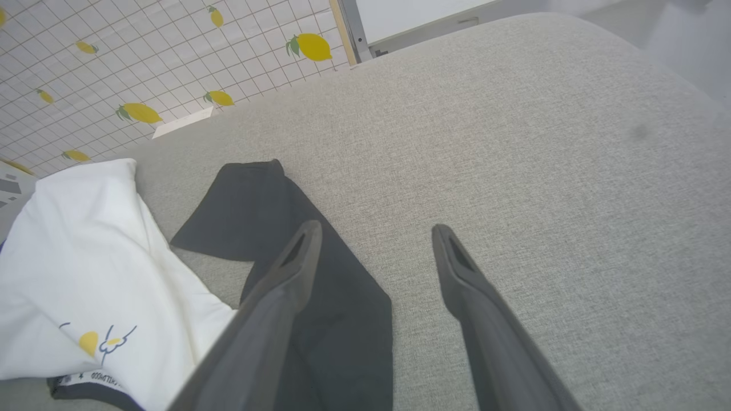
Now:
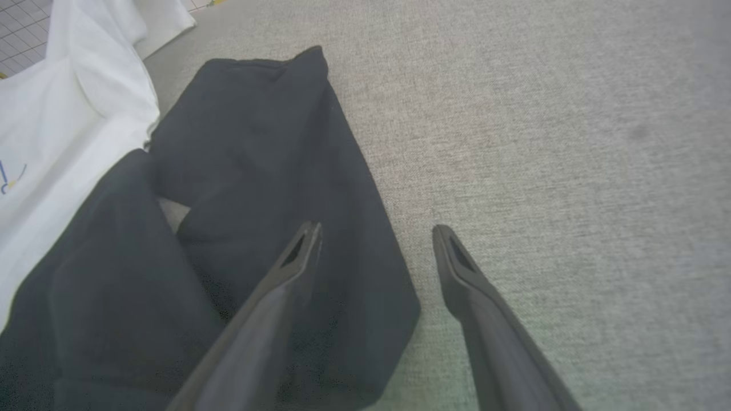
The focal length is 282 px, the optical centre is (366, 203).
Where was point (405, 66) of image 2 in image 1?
[343, 161]
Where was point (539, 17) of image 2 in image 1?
[420, 122]
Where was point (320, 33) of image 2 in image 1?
[293, 141]
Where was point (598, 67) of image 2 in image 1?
[449, 152]
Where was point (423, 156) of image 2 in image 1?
[353, 214]
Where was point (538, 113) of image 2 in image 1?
[414, 183]
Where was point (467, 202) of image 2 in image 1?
[376, 237]
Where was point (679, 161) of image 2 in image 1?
[486, 202]
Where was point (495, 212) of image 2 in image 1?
[390, 241]
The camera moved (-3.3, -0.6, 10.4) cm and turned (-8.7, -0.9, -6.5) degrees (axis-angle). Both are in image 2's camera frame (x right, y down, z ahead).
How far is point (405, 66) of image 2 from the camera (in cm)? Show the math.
In image 1: (343, 161)
Lens distortion: small
Without the rotation = (343, 161) rotated by (8.7, 0.9, 6.5) degrees = (354, 114)
Shift in x = 354 - 405 = -51 px
Pixels from centre = 354 - 366 = -12 px
Depth = (focal length × move right - pixels from centre × move ahead) / shift = (282 × (-3.3) - (-12) × 10.4) / (-51) = (-930.6 - (-124.8)) / (-51) = -805.8 / (-51) = 15.8 cm
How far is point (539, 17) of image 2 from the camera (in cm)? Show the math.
In image 1: (420, 122)
Lens distortion: small
Without the rotation = (420, 122) rotated by (8.7, 0.9, 6.5) degrees = (440, 80)
Shift in x = 440 - 539 = -99 px
Pixels from centre = 440 - 366 = 74 px
Depth = (focal length × move right - pixels from centre × move ahead) / shift = (282 × (-3.3) - 74 × 10.4) / (-99) = (-930.6 - 769.6) / (-99) = -1700.2 / (-99) = 17.2 cm
